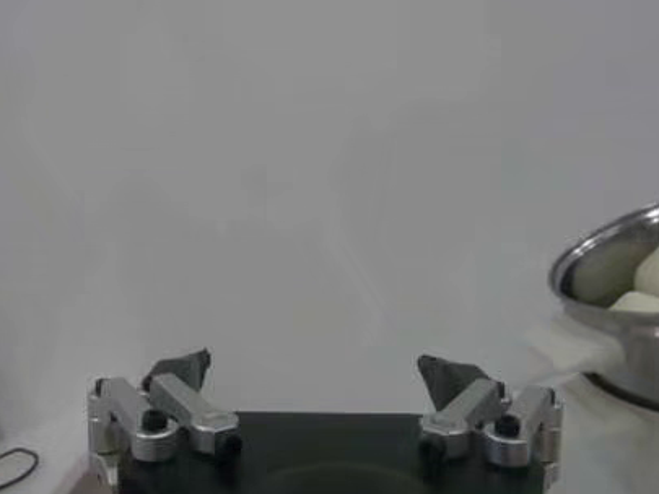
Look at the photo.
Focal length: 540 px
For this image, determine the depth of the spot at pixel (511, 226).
72.9 cm from the camera.

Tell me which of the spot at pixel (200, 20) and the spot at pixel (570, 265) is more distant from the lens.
The spot at pixel (200, 20), by depth.

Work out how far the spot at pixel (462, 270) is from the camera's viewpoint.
Roughly 73.5 cm.

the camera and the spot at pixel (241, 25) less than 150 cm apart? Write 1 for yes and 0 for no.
1

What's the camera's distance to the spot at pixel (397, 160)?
About 71.5 cm.

